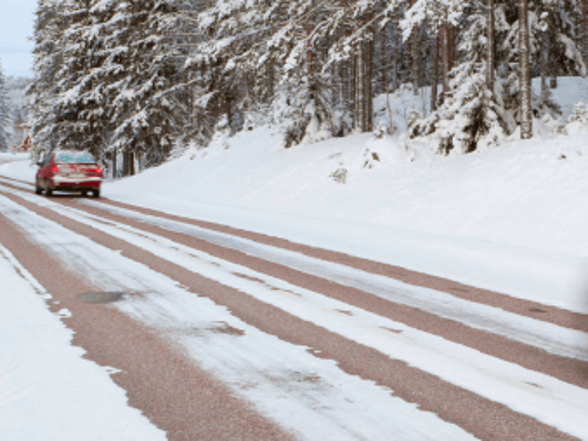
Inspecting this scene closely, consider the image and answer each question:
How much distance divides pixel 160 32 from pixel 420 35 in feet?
39.1

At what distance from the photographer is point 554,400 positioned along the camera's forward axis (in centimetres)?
586

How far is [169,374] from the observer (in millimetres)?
7131

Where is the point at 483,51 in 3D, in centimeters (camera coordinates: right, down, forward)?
(522, -468, 2341)

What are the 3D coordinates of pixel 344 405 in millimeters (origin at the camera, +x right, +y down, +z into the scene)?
(360, 1220, 6017)

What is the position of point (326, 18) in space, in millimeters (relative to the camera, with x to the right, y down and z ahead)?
(897, -5436, 23200)

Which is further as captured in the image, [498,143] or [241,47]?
[241,47]

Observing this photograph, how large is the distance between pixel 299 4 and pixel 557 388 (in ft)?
65.8

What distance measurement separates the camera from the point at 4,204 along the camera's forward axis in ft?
97.2

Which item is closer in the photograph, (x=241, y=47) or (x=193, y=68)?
(x=241, y=47)

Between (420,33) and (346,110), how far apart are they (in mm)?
8170

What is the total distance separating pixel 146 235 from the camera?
60.0ft

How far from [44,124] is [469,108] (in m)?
49.7

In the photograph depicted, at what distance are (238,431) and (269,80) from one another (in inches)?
1226

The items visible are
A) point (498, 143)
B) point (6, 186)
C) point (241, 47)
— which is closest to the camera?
point (498, 143)

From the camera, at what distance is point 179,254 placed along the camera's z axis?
14947 millimetres

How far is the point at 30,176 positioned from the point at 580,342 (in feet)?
169

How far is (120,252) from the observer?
15.4 meters

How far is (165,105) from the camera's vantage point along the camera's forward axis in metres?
42.8

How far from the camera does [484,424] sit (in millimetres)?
5407

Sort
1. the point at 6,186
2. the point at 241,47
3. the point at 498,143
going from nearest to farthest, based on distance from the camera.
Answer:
the point at 498,143 → the point at 241,47 → the point at 6,186

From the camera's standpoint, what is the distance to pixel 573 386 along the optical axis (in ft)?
20.3
